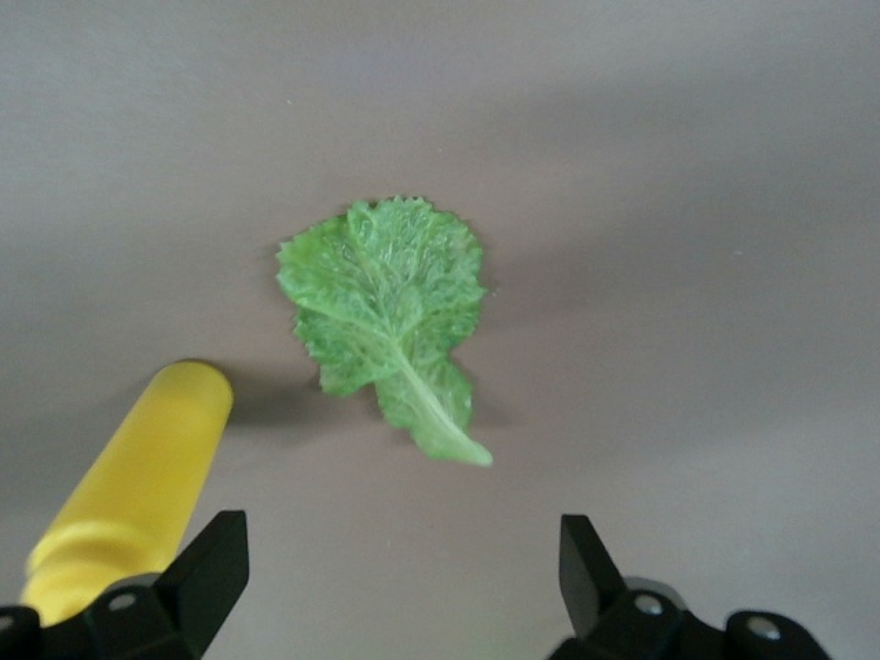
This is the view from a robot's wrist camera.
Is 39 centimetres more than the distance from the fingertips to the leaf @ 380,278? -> Yep.
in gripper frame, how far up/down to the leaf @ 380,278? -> 7.4 centimetres up.
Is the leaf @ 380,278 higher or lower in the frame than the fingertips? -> Higher.
